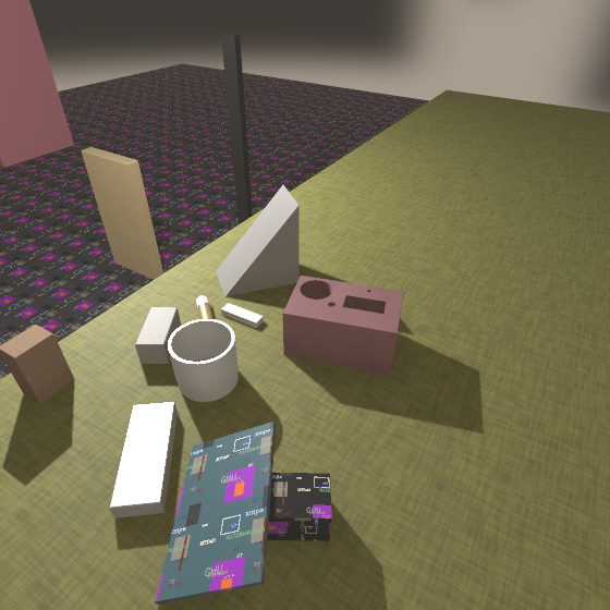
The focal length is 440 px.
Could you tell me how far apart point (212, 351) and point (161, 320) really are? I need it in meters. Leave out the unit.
0.082

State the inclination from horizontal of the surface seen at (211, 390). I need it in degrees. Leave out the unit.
88

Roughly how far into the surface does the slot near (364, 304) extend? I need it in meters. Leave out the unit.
0.016

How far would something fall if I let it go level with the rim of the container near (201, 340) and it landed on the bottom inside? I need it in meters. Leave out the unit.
0.058

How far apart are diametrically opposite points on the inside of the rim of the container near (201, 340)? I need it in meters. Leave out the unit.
0.068

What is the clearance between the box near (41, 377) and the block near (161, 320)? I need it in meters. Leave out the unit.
0.078

